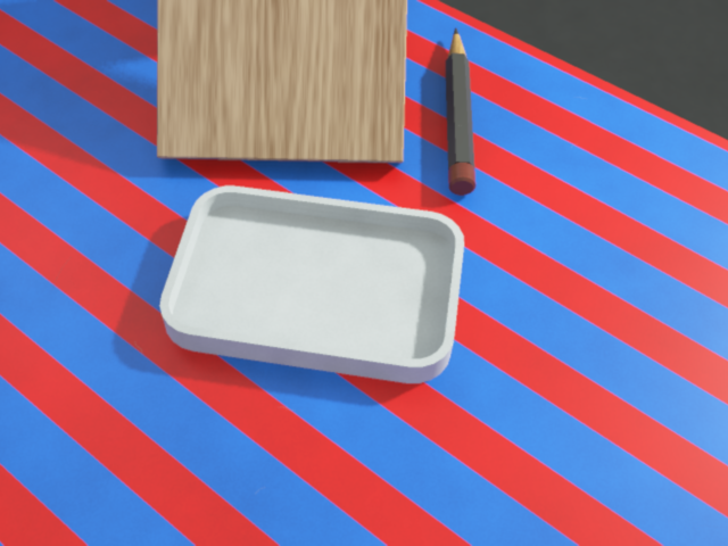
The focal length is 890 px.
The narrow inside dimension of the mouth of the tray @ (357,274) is 6 cm.
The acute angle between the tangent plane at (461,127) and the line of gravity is 89 degrees.
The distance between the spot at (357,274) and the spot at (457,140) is 7 cm.
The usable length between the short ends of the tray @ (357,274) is 10 cm.
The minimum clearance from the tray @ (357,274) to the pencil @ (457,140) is 2 cm.
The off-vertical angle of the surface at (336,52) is 49 degrees.
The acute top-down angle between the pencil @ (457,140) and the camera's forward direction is 0 degrees.
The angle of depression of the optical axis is 54 degrees.
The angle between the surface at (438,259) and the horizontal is 0 degrees.
